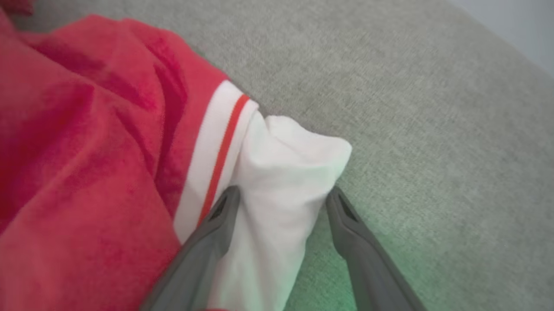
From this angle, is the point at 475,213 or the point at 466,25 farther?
the point at 466,25

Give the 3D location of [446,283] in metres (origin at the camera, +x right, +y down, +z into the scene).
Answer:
(0.081, 0.061, 0.099)

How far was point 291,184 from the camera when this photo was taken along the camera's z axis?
94mm

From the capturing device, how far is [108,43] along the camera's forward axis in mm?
87

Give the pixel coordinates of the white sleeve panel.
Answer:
(285, 164)

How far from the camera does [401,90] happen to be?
12.7 cm

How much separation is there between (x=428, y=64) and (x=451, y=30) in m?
0.048

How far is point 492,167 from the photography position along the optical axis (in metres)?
0.119

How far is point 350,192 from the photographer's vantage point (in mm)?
106

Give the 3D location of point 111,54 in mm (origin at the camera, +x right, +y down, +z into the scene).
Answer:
(-67, -41, 86)

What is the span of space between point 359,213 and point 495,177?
86 mm

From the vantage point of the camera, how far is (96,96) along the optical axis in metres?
0.073

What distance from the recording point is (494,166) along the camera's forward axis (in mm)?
119

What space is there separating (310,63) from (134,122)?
9.5 cm

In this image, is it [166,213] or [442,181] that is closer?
[166,213]

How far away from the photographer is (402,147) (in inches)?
4.54

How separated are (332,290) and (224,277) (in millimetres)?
48

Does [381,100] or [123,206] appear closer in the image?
[123,206]
